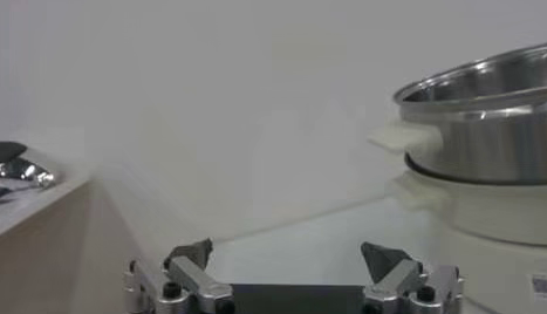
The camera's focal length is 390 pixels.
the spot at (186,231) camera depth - 75.7 centimeters.
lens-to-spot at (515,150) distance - 29.8 centimeters.
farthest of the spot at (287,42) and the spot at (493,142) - The spot at (287,42).
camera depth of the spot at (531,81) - 49.0 centimeters.
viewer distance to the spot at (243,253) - 67.8 centimeters.
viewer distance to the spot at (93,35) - 68.2 centimeters.
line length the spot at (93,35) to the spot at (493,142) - 65.6 centimeters.
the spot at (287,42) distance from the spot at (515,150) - 45.9 centimeters.
